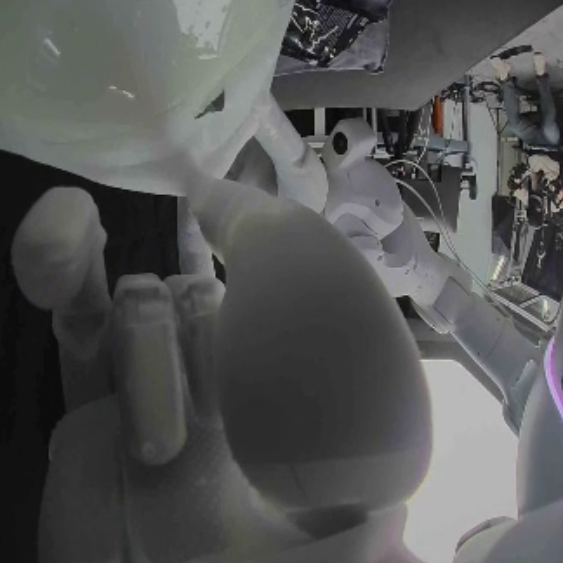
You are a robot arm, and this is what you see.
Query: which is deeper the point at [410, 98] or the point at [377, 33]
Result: point at [410, 98]
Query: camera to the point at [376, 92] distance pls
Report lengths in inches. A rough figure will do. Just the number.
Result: 18
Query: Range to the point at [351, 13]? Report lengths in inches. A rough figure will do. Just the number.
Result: 7
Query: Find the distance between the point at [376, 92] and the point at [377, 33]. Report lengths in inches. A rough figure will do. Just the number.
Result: 9
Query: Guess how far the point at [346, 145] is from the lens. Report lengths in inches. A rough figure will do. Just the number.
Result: 8
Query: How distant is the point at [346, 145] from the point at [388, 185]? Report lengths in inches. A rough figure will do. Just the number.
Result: 3
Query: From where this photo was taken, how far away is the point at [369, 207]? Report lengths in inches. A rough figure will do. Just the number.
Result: 9
